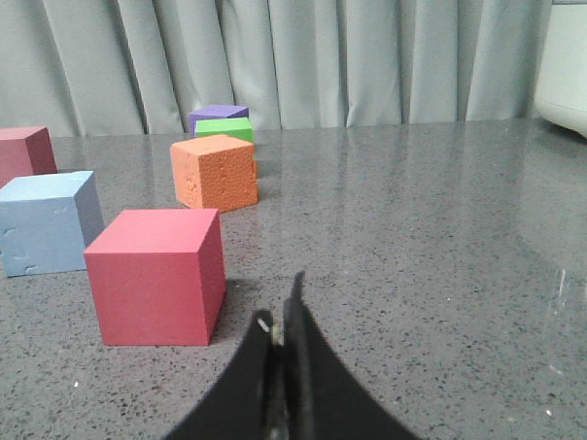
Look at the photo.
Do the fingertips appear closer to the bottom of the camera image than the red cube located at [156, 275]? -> Yes.
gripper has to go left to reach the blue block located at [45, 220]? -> Yes.
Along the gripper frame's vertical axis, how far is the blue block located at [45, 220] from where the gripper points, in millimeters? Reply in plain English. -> The gripper's vertical error to the blue block located at [45, 220], expressed in its own frame, is 56 mm down.
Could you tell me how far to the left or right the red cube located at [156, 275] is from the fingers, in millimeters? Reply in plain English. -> Lining my fingers up with the red cube located at [156, 275] takes a sideways move of 65 mm to the left.
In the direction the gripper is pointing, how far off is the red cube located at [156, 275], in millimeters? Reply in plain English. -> Looking down the gripper's axis, the fingertips are behind the red cube located at [156, 275] by 128 mm.
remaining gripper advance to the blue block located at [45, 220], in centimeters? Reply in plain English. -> The forward offset of the blue block located at [45, 220] from the gripper's fingertips along the gripper's pointing direction is 22.4 cm.
